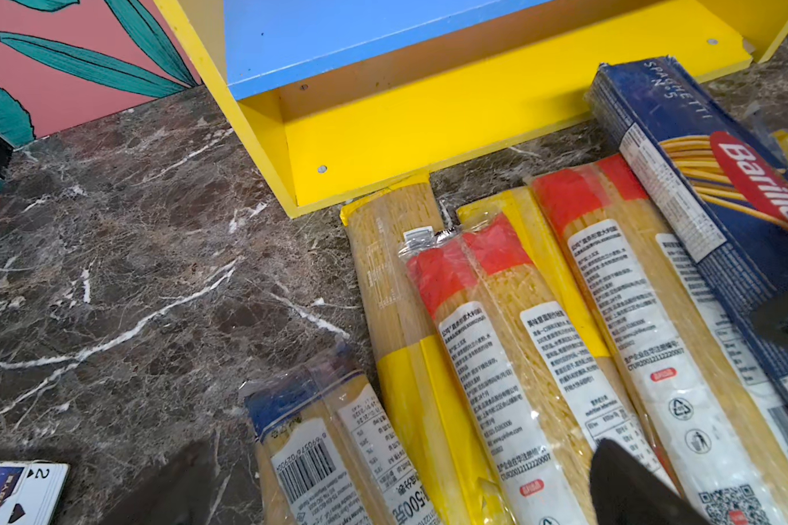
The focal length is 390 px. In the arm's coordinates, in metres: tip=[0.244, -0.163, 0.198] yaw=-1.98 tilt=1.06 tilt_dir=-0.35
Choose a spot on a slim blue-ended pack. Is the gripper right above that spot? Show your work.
Slim blue-ended pack: at (761, 241)
Going straight down, the gripper lands at: (428, 490)
Gap right in the picture ≈ 0.191 m
Gap up in the picture ≈ 0.105 m
Picture right, in the arm's axes = (cos(yaw), sin(yaw)) = (cos(-1.98), sin(-1.98)) = (-0.398, -0.917)
Picture up, in the arm's axes = (-sin(yaw), cos(yaw)) = (0.917, -0.398)
Move = gap right × picture right + gap up × picture up = 0.191 × (-0.398, -0.917) + 0.105 × (0.917, -0.398) = (0.020, -0.217) m
Target = tip + move = (0.244, -0.163) + (0.020, -0.217) = (0.264, -0.380) m
Length of the move = √(0.020² + (-0.217)²) = 0.218 m
Lined up (within 0.02 m)? 0.218 ≥ 0.02, so no
